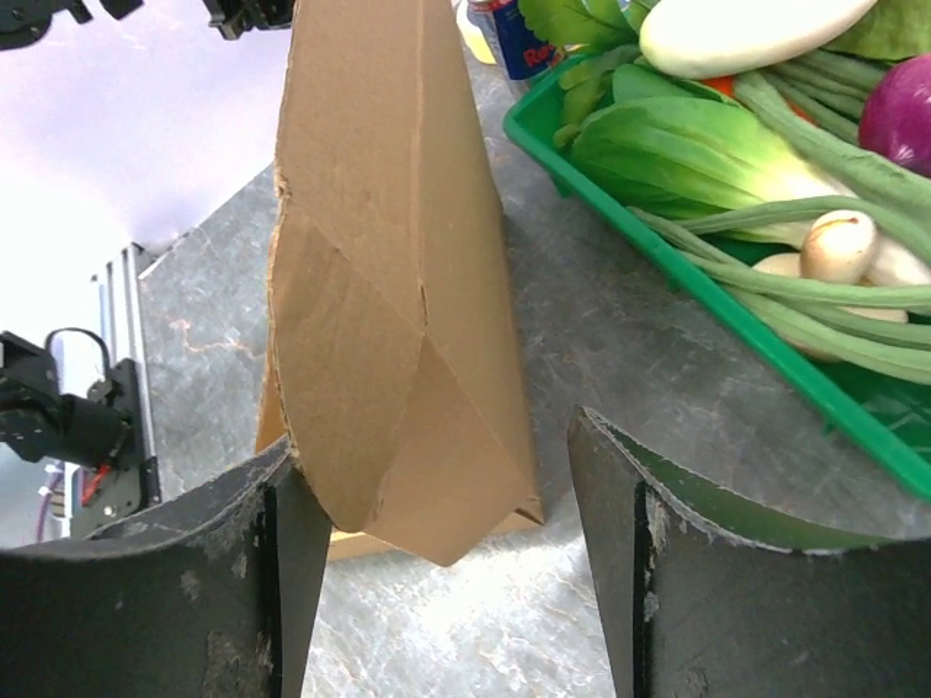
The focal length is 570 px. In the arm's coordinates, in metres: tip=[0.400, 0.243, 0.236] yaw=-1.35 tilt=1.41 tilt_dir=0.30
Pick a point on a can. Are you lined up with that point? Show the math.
Can: pixel (525, 57)
Where the gripper would land if it went straight down: (454, 419)
Gap right in the image: about -0.002 m
Gap up in the image: about 0.341 m
Image right, in the arm's axes = (cos(yaw), sin(yaw)) = (cos(-1.35), sin(-1.35)) = (0.219, -0.976)
Image up, in the arm's axes = (-sin(yaw), cos(yaw)) = (0.976, 0.219)
Move = gap right * image right + gap up * image up = -0.002 * (0.219, -0.976) + 0.341 * (0.976, 0.219) = (0.332, 0.077) m
Goal = tip + move = (0.400, 0.243) + (0.332, 0.077) = (0.732, 0.320) m
Length of the move = sqrt(0.332^2 + 0.077^2) = 0.341 m
Lined up (within 0.02 m)? 0.341 >= 0.02, so no
